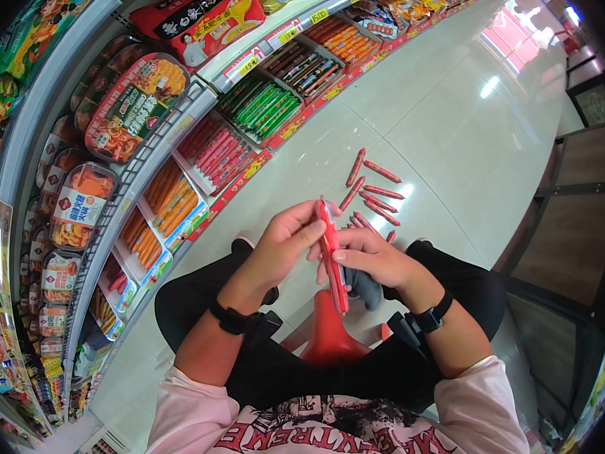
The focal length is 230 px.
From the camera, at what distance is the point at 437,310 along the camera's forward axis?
0.956 ft

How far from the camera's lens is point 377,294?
304mm

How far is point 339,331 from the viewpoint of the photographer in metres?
0.659

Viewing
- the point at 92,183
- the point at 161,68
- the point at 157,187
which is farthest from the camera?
the point at 157,187

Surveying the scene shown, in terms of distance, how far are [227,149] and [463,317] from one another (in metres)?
0.762

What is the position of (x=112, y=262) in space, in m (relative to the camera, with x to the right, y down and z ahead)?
(-0.815, 0.146, 0.742)

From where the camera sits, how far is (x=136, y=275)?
0.704 metres

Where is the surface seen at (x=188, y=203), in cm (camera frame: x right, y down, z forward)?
(-36.2, -7.6, 67.5)

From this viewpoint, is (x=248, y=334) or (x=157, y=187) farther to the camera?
(x=157, y=187)

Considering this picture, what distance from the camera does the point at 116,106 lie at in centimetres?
26.4

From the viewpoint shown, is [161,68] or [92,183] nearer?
[161,68]

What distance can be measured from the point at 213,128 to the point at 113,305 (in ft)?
2.757

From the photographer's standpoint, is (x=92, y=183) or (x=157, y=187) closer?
(x=92, y=183)

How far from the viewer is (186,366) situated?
28.9 centimetres

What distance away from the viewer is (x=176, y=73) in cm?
30.3

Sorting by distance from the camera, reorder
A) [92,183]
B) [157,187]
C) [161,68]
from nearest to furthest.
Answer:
[161,68] < [92,183] < [157,187]

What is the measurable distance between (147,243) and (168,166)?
299 mm

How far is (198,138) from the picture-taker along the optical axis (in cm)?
71.1

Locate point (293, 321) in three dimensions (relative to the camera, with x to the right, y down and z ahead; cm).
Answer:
(-3.7, 38.9, 90.8)

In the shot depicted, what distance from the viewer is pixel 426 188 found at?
33.53 inches

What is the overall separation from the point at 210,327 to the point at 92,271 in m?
0.428

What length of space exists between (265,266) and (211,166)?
547mm

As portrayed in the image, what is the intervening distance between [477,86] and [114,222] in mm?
1668
